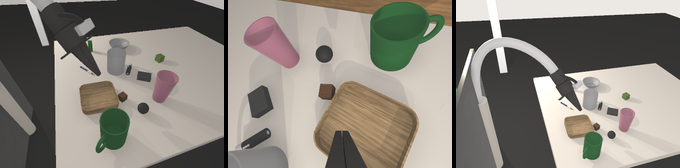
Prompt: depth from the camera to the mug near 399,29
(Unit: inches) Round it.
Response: The mug near 399,29 sits about 10 in away.

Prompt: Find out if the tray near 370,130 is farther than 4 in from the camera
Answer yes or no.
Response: yes

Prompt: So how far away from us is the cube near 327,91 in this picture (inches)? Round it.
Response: Somewhere near 10 in.

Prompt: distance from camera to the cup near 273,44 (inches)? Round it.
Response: It's 9 in away.

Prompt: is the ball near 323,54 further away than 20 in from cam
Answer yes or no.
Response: no

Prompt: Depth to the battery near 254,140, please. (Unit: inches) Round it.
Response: Somewhere near 10 in.

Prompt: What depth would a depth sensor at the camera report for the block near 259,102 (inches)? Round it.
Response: The block near 259,102 sits about 11 in away.

